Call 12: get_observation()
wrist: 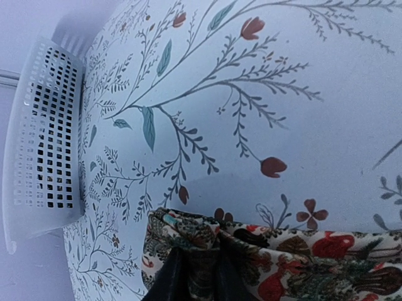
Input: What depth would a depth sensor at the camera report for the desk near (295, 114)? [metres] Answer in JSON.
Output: {"answer_m": 0.083}
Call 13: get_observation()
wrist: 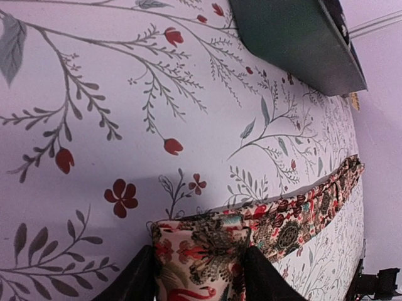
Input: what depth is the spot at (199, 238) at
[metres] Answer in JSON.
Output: {"answer_m": 0.080}
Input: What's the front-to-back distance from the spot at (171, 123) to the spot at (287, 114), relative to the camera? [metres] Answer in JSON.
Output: {"answer_m": 0.099}
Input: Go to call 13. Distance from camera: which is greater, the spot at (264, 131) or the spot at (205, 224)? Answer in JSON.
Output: {"answer": "spot at (264, 131)"}
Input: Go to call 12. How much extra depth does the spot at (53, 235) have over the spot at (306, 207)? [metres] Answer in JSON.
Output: {"answer_m": 0.299}
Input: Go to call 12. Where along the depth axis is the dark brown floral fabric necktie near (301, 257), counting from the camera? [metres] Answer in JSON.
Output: {"answer_m": 0.067}
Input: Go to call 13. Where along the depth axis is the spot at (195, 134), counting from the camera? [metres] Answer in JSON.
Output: {"answer_m": 0.128}
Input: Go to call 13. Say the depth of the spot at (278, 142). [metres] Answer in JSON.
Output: {"answer_m": 0.191}
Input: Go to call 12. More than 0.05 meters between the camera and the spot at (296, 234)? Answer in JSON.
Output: {"answer": true}
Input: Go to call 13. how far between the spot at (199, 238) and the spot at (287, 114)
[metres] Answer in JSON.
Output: {"answer_m": 0.182}
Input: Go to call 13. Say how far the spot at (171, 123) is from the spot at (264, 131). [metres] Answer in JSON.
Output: {"answer_m": 0.093}
